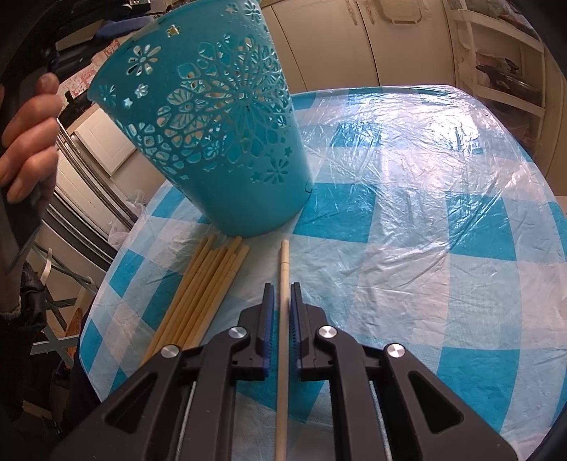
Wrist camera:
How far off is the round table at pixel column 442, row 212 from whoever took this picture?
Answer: 12.1 cm
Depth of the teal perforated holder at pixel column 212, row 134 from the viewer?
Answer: 9.9 cm
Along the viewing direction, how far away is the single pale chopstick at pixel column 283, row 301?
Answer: 12.6 cm
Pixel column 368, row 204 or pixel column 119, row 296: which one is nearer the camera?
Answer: pixel column 368, row 204
